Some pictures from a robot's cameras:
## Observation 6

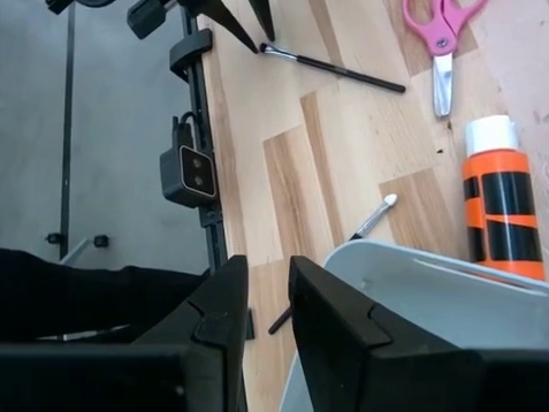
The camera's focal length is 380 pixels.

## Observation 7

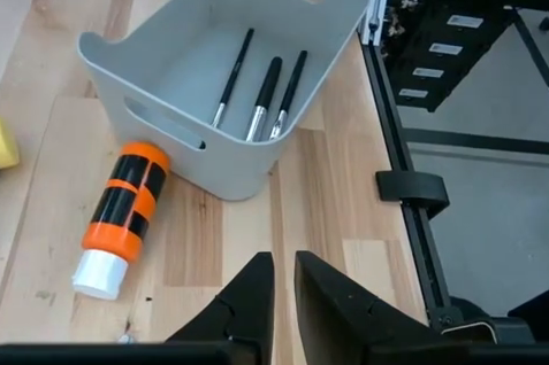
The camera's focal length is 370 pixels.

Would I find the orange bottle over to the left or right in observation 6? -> right
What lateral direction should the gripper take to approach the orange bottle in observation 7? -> left
